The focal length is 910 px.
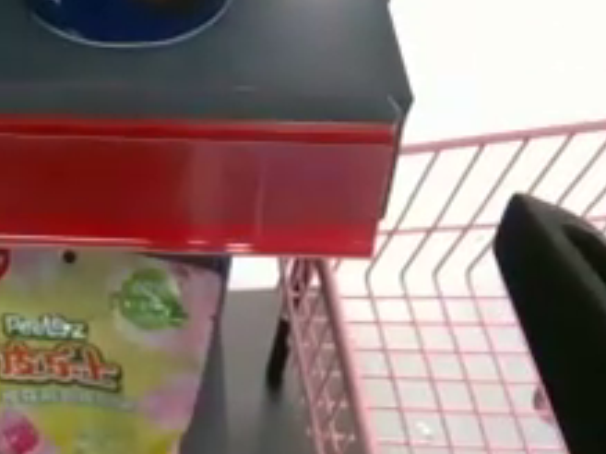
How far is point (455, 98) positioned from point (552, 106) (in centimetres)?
18.3

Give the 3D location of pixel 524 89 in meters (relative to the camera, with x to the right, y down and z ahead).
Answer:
(0.420, -0.271, 1.984)

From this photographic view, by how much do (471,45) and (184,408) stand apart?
1.639 m

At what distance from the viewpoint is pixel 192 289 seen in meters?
0.497

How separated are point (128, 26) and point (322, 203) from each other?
0.074 m

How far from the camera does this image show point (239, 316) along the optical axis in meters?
1.284

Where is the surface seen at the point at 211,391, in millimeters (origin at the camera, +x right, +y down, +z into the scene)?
(-68, 122, 675)

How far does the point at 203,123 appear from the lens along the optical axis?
0.820 ft

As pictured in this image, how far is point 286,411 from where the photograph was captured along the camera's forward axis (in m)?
1.225

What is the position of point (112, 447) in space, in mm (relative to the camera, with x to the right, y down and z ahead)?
(-117, 137, 548)

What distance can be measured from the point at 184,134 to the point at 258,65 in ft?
0.102

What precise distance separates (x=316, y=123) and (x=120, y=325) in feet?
0.900

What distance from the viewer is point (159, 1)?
248mm

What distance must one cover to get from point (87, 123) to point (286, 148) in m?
0.055

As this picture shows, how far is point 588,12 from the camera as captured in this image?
216.5cm

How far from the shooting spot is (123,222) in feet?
0.840

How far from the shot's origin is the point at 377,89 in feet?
0.866

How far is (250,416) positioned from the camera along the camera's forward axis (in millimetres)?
1206
